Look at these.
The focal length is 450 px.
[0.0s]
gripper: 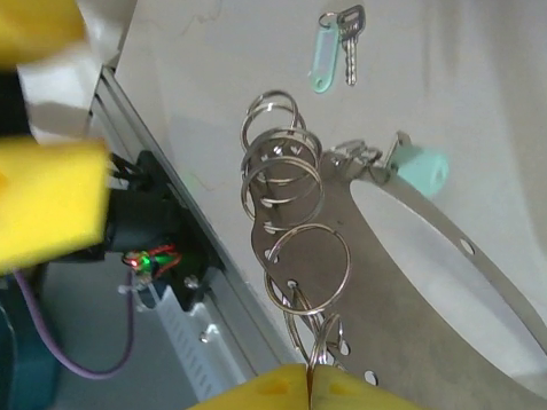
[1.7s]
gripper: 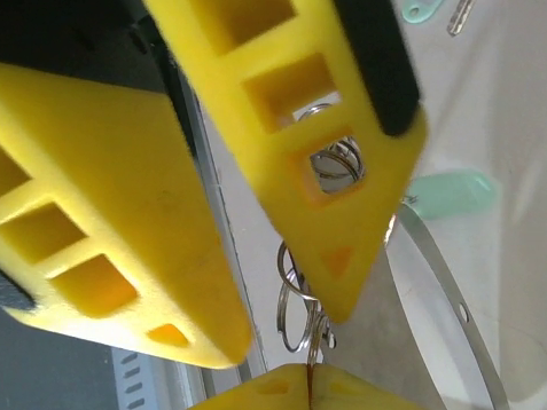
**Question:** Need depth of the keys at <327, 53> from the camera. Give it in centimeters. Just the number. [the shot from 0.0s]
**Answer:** 31.8

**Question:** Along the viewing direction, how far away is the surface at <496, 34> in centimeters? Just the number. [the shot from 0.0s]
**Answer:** 22.6

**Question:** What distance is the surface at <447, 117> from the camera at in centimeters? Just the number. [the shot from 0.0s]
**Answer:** 24.3

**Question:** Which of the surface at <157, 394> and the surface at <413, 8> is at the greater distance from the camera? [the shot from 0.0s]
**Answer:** surface at <157, 394>

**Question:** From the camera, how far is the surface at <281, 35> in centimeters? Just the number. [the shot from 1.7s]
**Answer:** 5.3

